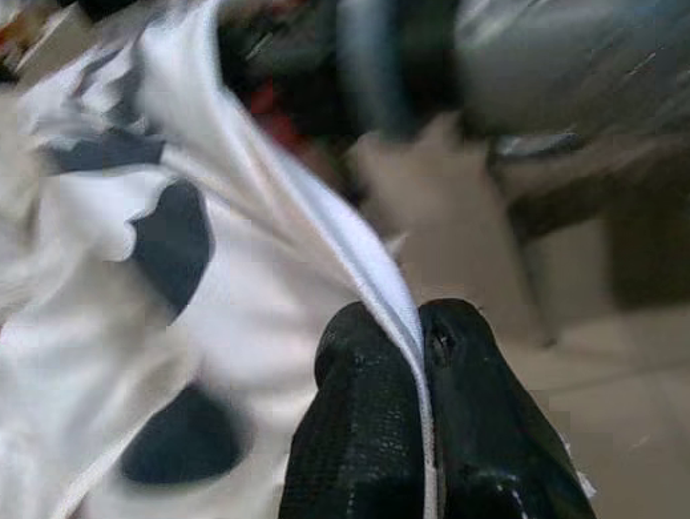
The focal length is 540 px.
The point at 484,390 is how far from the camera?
Roughly 64 mm.

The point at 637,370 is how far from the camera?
Roughly 861 mm.

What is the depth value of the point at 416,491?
Roughly 60 mm.

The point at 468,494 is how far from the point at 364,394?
Roughly 17 mm.

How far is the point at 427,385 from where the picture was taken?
Roughly 71 mm.

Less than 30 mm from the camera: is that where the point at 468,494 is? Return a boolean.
False

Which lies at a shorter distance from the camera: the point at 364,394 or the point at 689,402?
The point at 364,394.

